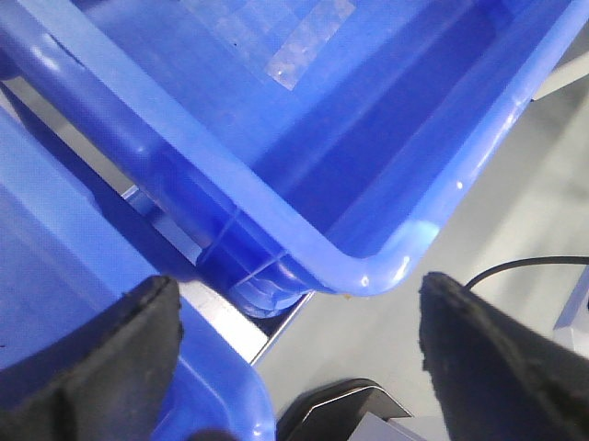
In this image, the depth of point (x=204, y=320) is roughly 16.9 cm.
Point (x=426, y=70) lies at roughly 47.1 cm from the camera.
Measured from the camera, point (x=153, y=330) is 9.7 cm away.
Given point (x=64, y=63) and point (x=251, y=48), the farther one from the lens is point (x=251, y=48).
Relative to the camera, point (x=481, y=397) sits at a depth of 8.4 cm.
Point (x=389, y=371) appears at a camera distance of 110.7 cm.
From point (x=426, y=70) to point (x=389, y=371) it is 84.4 cm.
